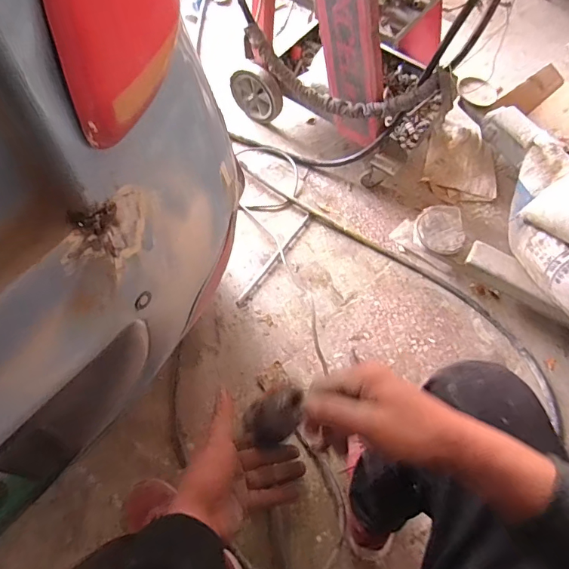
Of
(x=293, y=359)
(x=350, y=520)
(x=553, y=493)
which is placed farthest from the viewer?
(x=293, y=359)

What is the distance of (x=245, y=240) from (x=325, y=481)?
1.991 ft

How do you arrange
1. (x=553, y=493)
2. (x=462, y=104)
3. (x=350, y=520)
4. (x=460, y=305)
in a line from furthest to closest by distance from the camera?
(x=462, y=104) > (x=460, y=305) > (x=350, y=520) > (x=553, y=493)

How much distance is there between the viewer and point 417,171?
1.339 m

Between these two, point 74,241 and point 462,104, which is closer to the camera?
point 74,241

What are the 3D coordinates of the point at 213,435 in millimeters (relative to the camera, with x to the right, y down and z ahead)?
(-75, 158, 467)

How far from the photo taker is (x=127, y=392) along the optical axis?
24.33 inches

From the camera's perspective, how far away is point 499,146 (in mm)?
1357

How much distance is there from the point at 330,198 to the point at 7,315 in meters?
1.003

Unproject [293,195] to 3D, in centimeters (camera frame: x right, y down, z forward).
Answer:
(2.5, -25.9, 126.5)

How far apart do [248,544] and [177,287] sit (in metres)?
0.597

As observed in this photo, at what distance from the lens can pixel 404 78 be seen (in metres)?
1.387

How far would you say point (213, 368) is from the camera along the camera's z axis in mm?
1042

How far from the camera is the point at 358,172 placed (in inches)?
52.88

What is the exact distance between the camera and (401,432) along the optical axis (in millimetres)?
373

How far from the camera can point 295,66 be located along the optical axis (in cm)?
135.9

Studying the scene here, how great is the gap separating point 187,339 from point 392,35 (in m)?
0.877

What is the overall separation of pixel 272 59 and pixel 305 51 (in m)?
0.326

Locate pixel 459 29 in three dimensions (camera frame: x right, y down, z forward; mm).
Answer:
(410, -596, 1005)

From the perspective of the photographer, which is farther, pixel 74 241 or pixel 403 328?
pixel 403 328

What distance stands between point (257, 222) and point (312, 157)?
1.051 feet

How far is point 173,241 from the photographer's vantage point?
1.709 feet
